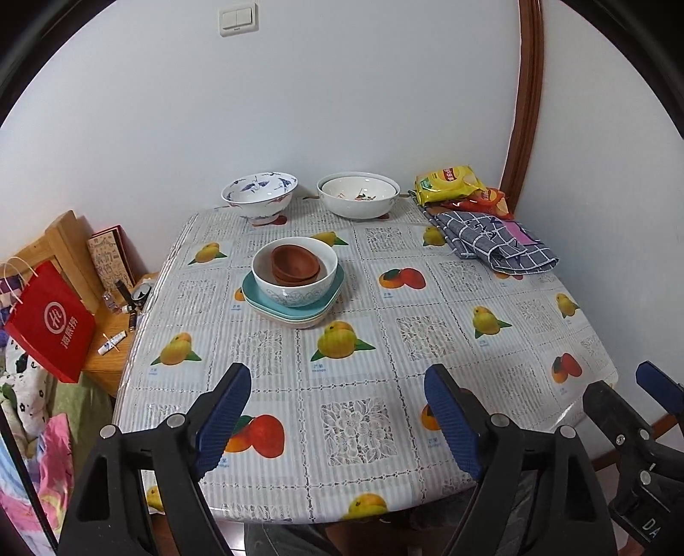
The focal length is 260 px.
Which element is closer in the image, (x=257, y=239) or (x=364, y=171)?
(x=257, y=239)

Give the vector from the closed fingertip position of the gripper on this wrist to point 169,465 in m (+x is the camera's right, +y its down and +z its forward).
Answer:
(-0.048, 0.013, -0.078)

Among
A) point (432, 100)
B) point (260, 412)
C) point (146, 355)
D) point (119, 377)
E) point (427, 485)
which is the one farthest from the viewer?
point (432, 100)

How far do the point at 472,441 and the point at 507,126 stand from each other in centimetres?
91.8

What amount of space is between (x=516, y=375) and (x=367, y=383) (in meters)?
0.230

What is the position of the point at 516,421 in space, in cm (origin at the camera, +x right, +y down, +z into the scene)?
(24.2, 16.7, 26.7)

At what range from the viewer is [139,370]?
0.309m

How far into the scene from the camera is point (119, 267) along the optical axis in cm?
63.7

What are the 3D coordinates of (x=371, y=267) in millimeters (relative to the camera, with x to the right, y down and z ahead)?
(61, -55, 475)

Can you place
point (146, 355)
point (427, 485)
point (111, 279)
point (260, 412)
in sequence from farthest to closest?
point (111, 279)
point (146, 355)
point (260, 412)
point (427, 485)

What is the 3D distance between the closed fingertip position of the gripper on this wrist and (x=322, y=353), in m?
0.223

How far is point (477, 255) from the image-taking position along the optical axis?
47.1 centimetres

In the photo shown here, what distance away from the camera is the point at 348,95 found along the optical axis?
0.510m

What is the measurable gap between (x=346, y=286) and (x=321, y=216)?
0.244m

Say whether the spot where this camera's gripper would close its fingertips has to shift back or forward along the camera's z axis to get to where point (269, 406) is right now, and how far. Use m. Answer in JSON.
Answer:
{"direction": "forward", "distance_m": 0.162}

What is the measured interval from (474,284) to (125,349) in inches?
33.08

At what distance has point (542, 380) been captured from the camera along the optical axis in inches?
11.92

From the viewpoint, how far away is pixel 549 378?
30.4cm

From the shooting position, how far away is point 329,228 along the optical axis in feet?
1.859

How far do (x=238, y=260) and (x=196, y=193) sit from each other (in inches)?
12.90

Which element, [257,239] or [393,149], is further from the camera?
[393,149]

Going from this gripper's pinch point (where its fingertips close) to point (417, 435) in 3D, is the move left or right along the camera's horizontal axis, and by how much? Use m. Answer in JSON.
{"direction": "right", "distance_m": 0.093}

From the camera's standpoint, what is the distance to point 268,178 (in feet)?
2.025

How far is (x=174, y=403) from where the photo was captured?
0.282m

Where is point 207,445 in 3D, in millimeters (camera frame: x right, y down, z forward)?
(-43, 48, 69)

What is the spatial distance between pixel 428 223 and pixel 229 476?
24.90 inches
